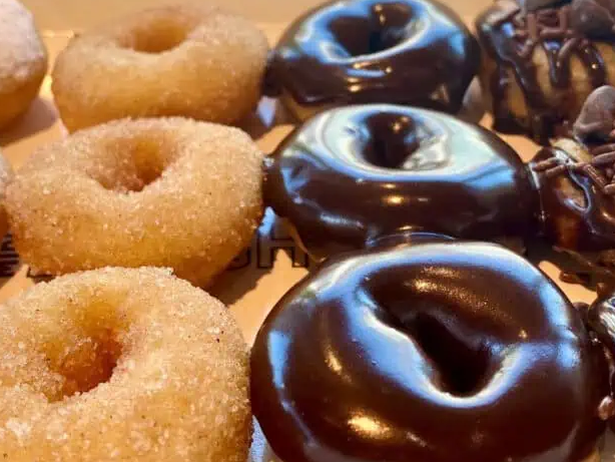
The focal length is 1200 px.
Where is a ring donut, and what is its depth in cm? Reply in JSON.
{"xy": [426, 371], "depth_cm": 20.5}
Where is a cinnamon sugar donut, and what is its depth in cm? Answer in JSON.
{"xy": [94, 398], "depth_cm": 20.8}
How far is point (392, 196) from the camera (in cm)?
24.0
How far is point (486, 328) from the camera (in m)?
0.213
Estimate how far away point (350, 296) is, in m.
0.215
